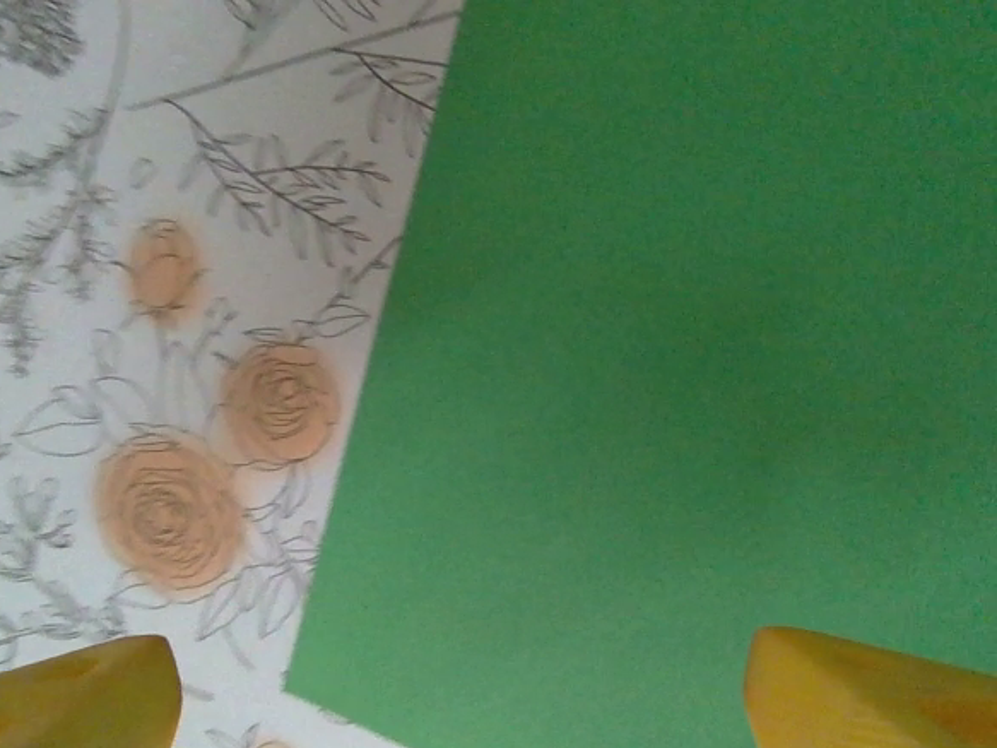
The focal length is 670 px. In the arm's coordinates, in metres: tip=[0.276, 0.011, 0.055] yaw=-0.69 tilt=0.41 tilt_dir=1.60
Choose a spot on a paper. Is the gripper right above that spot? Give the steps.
Paper: pixel (159, 192)
Where the gripper would land: (519, 556)
Gap right in the image ≈ -0.077 m
Gap up in the image ≈ 0.076 m
Image right, in the arm's axes = (cos(yaw), sin(yaw)) = (cos(-0.69), sin(-0.69)) = (0.771, -0.637)
Image up, in the arm's axes = (-sin(yaw), cos(yaw)) = (0.637, 0.771)
Move = gap right * image right + gap up * image up = -0.077 * (0.771, -0.637) + 0.076 * (0.637, 0.771) = (-0.011, 0.108) m
Target = tip + move = (0.276, 0.011) + (-0.011, 0.108) = (0.265, 0.119) m
Distance to move = sqrt((-0.011)^2 + 0.108^2) = 0.109 m
Lined up (within 0.02 m)? 0.109 >= 0.02, so no
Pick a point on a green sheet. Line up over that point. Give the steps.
Green sheet: pixel (679, 406)
Where the gripper would land: (519, 556)
Gap right in the image ≈ 0.030 m
Gap up in the image ≈ 0.031 m
Image right, in the arm's axes = (cos(yaw), sin(yaw)) = (cos(-0.69), sin(-0.69)) = (0.771, -0.637)
Image up, in the arm's axes = (-sin(yaw), cos(yaw)) = (0.637, 0.771)
Move = gap right * image right + gap up * image up = 0.030 * (0.771, -0.637) + 0.031 * (0.637, 0.771) = (0.043, 0.005) m
Target = tip + move = (0.276, 0.011) + (0.043, 0.005) = (0.319, 0.016) m
Distance to move = sqrt(0.043^2 + 0.005^2) = 0.043 m
Lined up before moving (within 0.02 m)? 0.043 >= 0.02, so no
